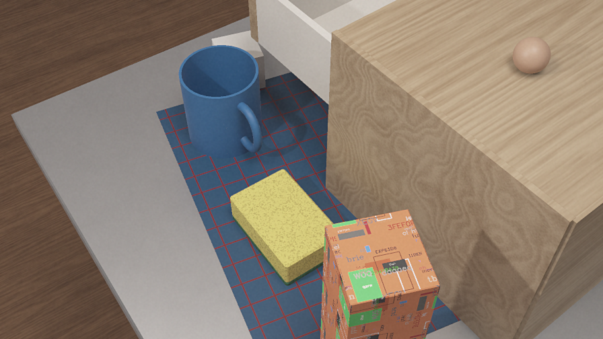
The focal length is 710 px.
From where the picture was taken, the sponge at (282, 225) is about 29 inches away.
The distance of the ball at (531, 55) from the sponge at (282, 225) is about 12 inches.
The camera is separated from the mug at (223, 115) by 31 inches.
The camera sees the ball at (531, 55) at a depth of 23 inches.
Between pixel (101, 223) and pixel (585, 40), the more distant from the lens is pixel (101, 223).
